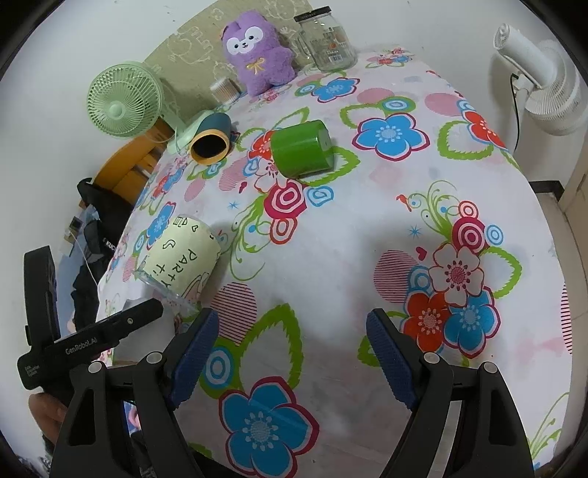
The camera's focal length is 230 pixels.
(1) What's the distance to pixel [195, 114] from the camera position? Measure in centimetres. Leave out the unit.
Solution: 56.9
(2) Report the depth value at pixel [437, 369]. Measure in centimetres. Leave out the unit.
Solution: 6.2
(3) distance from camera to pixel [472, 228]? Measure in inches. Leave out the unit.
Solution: 4.9
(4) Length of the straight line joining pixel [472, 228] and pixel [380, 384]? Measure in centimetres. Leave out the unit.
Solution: 12.4
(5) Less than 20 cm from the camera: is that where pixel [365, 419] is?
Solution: Yes
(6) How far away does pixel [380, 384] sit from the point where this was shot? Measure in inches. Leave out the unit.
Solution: 4.5
